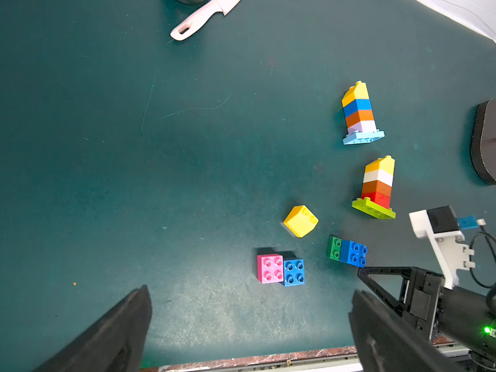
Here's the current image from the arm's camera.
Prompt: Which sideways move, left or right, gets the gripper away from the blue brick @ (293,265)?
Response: left

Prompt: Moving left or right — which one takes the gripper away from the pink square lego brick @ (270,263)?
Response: left

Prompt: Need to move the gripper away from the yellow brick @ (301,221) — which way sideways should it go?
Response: left

